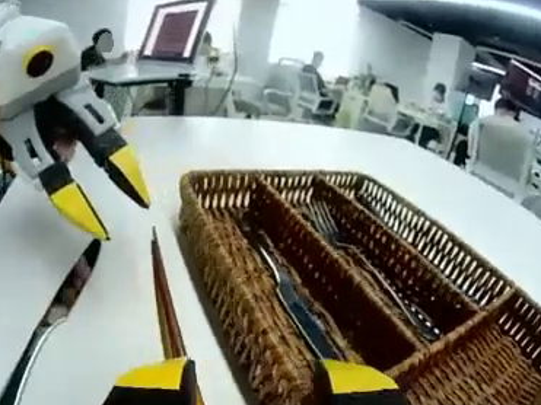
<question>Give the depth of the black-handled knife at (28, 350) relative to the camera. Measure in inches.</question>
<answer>5.3 inches.</answer>
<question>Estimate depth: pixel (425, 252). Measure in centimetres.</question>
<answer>30.1 centimetres.</answer>
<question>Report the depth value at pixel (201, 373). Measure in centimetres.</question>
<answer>16.2 centimetres.</answer>
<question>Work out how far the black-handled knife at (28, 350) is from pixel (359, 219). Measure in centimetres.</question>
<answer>30.9 centimetres.</answer>
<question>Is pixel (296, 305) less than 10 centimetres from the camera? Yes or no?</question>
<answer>No.</answer>
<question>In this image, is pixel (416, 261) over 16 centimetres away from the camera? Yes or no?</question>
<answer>Yes.</answer>
